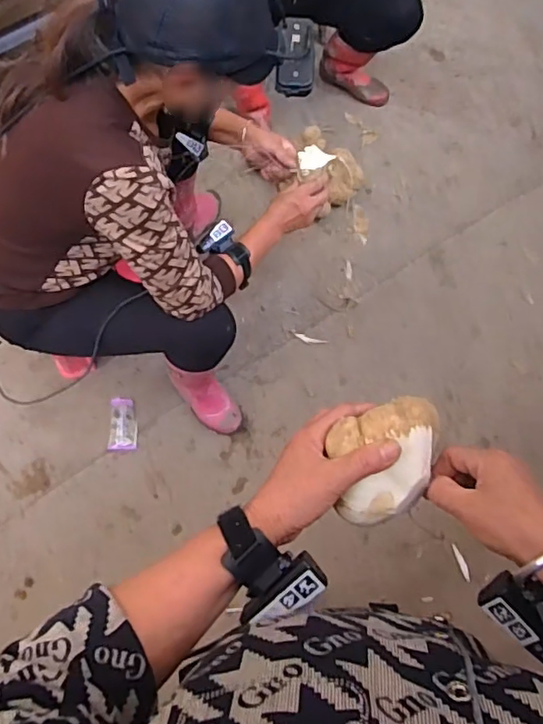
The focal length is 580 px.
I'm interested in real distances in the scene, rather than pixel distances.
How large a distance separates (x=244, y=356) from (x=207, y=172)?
1.877ft

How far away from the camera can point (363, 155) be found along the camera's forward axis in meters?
1.64

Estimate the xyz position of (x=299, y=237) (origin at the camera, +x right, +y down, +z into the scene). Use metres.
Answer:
(0.075, -0.326, 1.527)

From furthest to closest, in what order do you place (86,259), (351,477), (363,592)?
(363,592)
(86,259)
(351,477)

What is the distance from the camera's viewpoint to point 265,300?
1494 mm

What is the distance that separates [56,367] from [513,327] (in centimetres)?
115.6

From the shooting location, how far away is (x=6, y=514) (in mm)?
1306

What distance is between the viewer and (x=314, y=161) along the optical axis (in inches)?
41.17

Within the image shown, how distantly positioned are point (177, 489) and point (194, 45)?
3.113 ft

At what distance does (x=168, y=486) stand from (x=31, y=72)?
2.918ft

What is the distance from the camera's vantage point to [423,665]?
0.32 meters

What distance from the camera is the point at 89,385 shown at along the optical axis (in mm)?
1410

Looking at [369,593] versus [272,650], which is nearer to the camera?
[272,650]

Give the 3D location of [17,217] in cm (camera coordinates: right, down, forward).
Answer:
(-39.7, -22.6, 90.6)

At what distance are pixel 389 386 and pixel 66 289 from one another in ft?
2.65

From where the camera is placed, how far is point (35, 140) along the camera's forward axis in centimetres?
82.3

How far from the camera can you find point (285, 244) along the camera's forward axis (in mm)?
1521

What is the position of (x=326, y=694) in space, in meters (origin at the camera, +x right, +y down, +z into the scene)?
(0.027, 0.161, 0.285)

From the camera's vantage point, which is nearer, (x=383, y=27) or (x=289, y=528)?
(x=289, y=528)

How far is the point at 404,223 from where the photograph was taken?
1595 mm

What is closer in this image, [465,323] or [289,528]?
[289,528]

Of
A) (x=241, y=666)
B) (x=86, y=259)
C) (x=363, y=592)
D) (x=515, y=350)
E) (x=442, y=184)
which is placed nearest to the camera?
(x=241, y=666)

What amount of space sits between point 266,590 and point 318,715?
17.6 centimetres
